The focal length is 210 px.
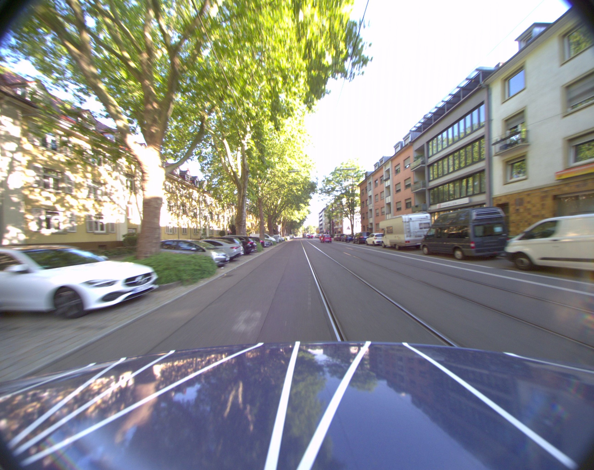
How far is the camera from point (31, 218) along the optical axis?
45.2 ft

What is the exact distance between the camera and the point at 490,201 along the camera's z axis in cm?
1700

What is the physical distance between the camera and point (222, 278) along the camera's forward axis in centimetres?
898

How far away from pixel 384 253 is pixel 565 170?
11113 millimetres

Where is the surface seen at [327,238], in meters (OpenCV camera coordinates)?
(5.12, 0.18, 35.97)

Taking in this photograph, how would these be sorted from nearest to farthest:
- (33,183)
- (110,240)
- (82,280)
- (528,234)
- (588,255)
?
1. (82,280)
2. (588,255)
3. (528,234)
4. (33,183)
5. (110,240)

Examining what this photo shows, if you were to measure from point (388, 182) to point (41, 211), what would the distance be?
130ft

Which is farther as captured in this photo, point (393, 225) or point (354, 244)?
point (354, 244)

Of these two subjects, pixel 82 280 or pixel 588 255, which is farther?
pixel 588 255

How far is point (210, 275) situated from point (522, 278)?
1134 centimetres

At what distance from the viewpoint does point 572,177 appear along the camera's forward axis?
39.0 ft

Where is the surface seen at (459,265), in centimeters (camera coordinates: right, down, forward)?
(766, 132, 992)

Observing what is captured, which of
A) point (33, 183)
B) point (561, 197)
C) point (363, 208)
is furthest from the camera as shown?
point (363, 208)

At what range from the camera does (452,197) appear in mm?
21589

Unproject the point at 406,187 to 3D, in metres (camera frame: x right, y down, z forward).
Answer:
(15.89, -7.26, 30.59)

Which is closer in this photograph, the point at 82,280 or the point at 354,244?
the point at 82,280

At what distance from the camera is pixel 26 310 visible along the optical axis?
161 inches

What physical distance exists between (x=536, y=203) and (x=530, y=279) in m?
11.4

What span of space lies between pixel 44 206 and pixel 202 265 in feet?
50.8

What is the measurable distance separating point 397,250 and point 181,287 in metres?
17.3

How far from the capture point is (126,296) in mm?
4628

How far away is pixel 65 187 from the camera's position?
15794 millimetres

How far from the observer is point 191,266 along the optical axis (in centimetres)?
781
